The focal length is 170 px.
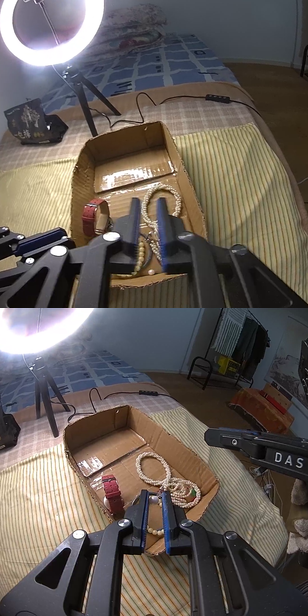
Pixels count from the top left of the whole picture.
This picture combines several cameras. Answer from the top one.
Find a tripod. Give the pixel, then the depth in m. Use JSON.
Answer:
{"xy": [81, 95], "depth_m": 0.384}

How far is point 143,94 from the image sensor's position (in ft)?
1.756

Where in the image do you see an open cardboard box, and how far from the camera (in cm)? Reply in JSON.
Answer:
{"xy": [187, 179], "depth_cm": 23.5}

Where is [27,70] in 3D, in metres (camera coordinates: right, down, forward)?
(-0.713, -0.487, 0.712)

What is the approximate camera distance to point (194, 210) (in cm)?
22.5

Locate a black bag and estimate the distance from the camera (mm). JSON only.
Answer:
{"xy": [33, 123], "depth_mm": 424}

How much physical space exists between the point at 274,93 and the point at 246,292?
4.546 feet

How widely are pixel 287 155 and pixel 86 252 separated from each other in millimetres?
921

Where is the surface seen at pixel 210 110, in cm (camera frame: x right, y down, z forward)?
(14.5, -11.2, 42.3)

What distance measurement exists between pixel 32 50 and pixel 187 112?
421 mm

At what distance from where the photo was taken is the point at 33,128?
1.426 feet

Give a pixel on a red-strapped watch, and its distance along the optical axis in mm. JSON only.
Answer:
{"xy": [92, 215], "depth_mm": 223}

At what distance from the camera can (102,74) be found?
80.5 centimetres

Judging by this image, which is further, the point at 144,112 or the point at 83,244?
the point at 144,112

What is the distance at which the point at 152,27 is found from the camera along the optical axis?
33.26 inches

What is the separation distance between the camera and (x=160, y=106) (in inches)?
18.57

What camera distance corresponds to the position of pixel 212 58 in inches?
29.24

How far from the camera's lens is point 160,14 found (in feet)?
2.646

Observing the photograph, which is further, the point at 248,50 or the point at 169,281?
the point at 248,50

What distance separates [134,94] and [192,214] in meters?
0.439

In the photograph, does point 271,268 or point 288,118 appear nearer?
point 271,268
